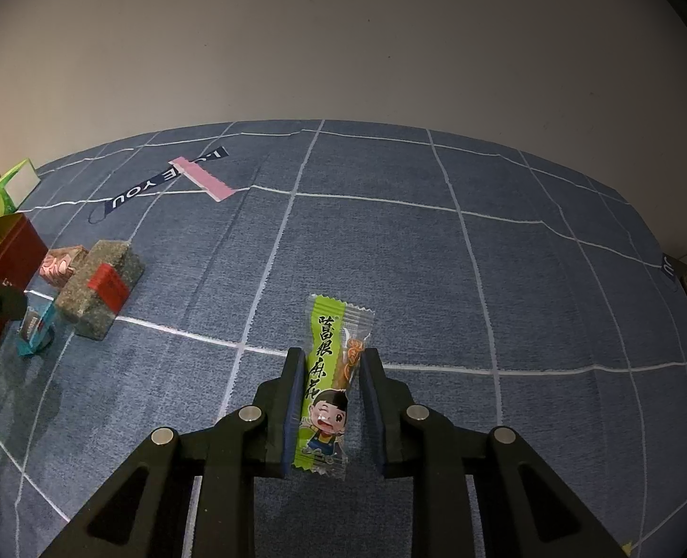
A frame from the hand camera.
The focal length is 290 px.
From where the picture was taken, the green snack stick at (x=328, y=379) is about 0.105 metres away.
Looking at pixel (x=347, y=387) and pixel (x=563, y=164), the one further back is pixel (x=563, y=164).
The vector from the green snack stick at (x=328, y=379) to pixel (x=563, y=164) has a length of 0.418 metres.
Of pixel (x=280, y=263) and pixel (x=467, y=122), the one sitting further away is pixel (x=467, y=122).
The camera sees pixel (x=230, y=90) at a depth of 0.295 metres.
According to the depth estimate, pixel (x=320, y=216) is 0.194 metres from the camera.
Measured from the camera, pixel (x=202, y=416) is 0.106 metres away.
